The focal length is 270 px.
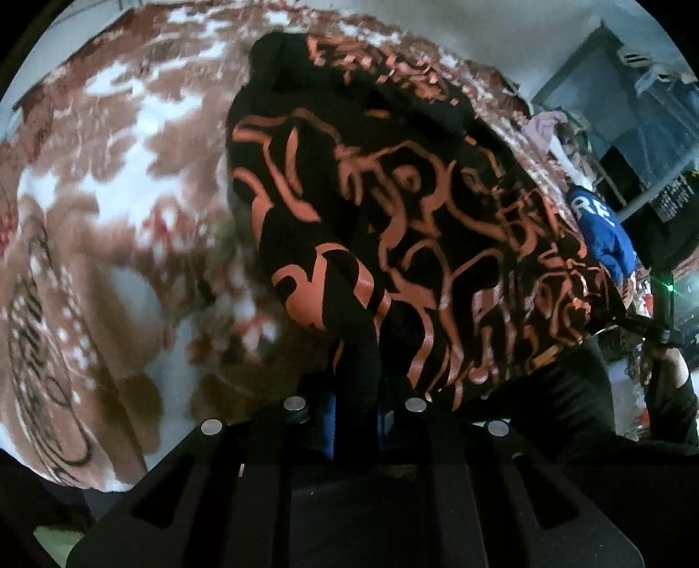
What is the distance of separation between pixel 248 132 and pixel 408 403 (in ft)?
0.691

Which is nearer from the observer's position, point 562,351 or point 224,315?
point 224,315

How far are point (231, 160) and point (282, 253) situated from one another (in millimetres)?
102

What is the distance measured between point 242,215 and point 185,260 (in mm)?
48

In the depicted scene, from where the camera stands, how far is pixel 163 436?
3.67 inches

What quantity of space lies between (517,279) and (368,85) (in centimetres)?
28.6

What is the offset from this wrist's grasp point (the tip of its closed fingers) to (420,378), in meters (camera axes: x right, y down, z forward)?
(0.042, 0.020, 0.031)

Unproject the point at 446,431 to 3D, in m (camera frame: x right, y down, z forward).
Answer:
(0.026, 0.040, 0.066)

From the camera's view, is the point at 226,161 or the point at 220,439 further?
the point at 226,161

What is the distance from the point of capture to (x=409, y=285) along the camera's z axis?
17.4 centimetres

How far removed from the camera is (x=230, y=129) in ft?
0.613

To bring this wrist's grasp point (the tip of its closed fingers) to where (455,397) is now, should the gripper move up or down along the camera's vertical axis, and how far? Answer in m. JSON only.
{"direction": "down", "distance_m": 0.045}

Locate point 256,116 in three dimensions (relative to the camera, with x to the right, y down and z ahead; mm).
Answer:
(-86, -152, 189)

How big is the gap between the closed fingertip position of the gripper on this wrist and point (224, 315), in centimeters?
7.3

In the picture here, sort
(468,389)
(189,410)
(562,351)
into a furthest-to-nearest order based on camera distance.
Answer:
(562,351) > (468,389) > (189,410)

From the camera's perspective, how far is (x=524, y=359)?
22.6cm

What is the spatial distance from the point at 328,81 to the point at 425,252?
253 mm

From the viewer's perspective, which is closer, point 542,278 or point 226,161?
point 226,161

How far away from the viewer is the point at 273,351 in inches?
5.43

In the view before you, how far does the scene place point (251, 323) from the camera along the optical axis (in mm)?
138

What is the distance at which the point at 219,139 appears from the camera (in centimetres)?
18.6

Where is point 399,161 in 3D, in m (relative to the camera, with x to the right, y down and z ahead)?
(0.044, -0.129, 0.247)

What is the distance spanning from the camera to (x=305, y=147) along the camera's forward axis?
18.3 cm

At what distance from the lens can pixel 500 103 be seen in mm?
895

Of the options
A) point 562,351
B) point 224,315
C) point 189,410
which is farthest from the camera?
point 562,351

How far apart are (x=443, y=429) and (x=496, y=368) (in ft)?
0.557

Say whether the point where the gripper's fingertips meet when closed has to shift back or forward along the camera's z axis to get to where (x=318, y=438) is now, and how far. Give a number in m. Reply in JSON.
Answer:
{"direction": "back", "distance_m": 0.060}
